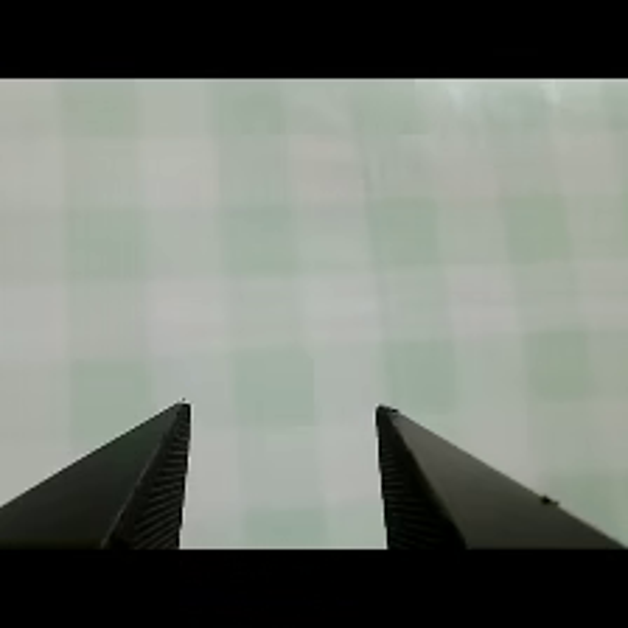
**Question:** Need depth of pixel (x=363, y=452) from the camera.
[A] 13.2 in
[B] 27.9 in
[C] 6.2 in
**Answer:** [A]

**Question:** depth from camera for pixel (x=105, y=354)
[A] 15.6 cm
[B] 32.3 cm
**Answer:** [B]

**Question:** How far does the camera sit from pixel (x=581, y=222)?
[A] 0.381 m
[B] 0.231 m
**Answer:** [A]

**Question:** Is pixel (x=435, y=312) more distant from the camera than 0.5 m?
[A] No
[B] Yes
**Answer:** [A]

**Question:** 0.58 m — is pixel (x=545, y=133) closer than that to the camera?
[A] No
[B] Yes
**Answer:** [B]

